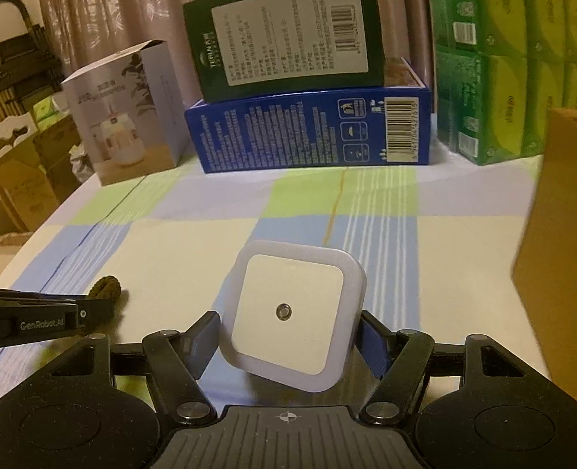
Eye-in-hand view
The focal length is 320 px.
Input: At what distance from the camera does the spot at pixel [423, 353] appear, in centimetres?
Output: Roughly 7.7 cm.
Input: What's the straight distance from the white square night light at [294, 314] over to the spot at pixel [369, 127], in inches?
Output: Roughly 9.9 in.
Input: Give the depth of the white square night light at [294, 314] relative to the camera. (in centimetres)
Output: Roughly 11.5 cm.
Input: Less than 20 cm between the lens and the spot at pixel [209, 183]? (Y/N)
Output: N.
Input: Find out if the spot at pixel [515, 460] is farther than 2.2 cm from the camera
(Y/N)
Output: Y.
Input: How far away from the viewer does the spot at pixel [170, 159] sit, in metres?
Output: Roughly 0.411 m.
